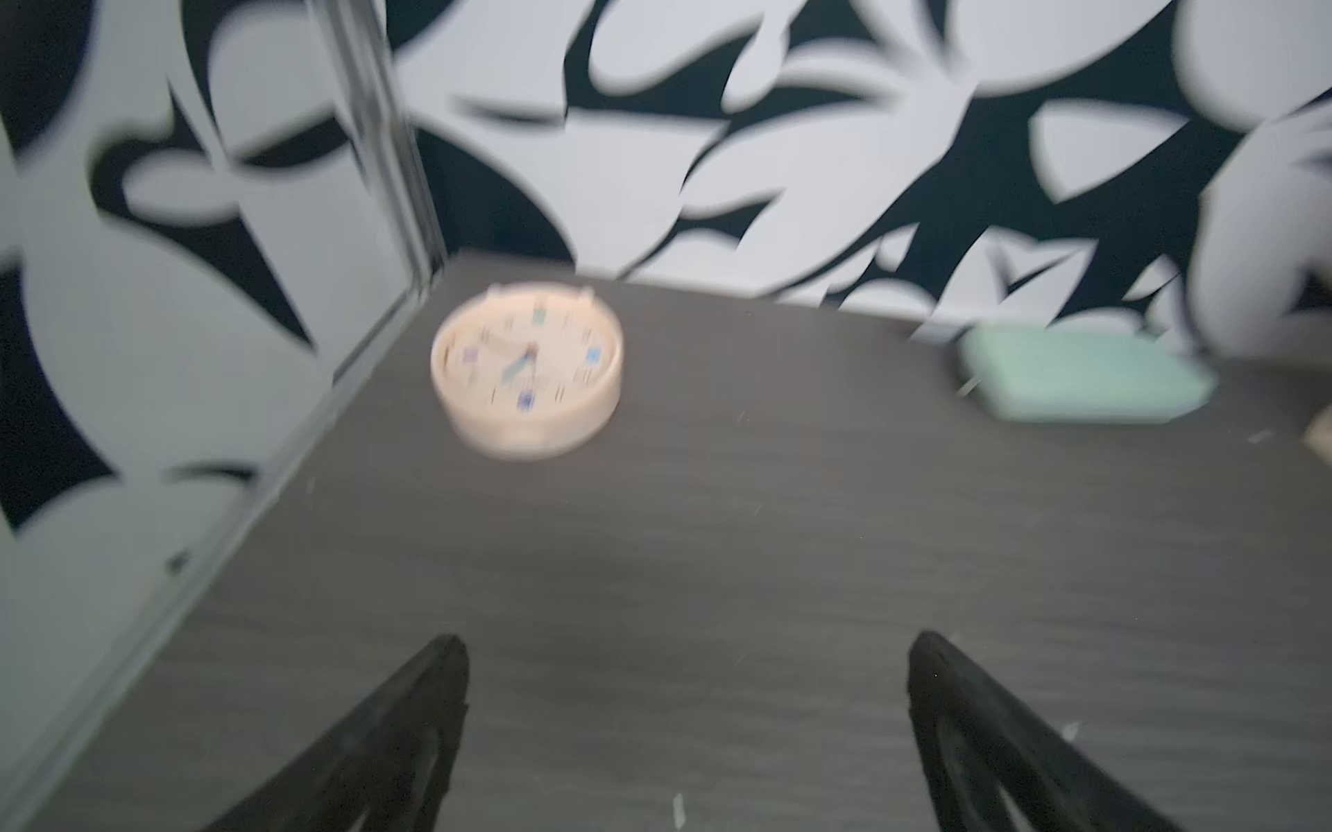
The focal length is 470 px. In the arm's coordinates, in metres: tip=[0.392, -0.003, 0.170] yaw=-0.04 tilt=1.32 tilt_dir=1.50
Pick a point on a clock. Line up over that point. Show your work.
Clock: pixel (529, 344)
Spot straight below the gripper: (646, 819)
Offset right in the image ≈ -0.096 m
Offset up in the image ≈ 0.236 m
Image right, in the arm's axes = (cos(yaw), sin(yaw)) = (cos(-0.04), sin(-0.04)) = (0.999, -0.040)
Image up, in the arm's axes = (-sin(yaw), cos(yaw)) = (0.040, 0.999)
Move = offset right × image right + offset up × image up = -0.096 × (0.999, -0.040) + 0.236 × (0.040, 0.999) = (-0.086, 0.240) m
Goal = tip + move = (0.392, -0.003) + (-0.086, 0.240) = (0.306, 0.237) m
Distance to move = √((-0.086)² + 0.240²) = 0.255 m
Lined up before the move (within 0.02 m)? 0.255 ≥ 0.02, so no
